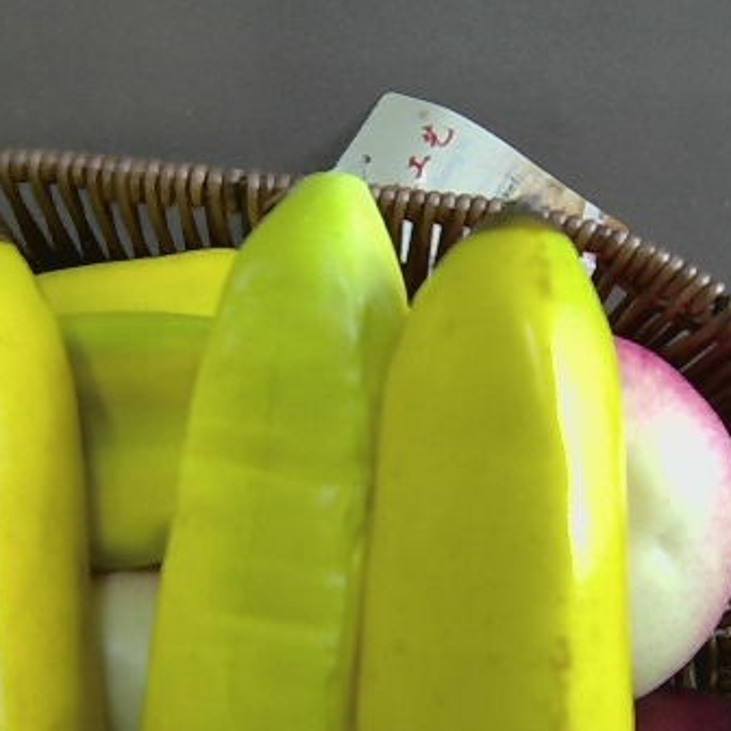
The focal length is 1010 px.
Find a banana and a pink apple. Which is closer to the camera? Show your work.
Banana: at (494, 690), depth ≈ 13.8 cm
Pink apple: at (688, 516), depth ≈ 18.0 cm
Depths: 13.8 < 18.0
Closer: banana
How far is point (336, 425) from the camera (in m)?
0.16
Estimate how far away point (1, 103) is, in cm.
26.0
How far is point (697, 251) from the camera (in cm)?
25.9
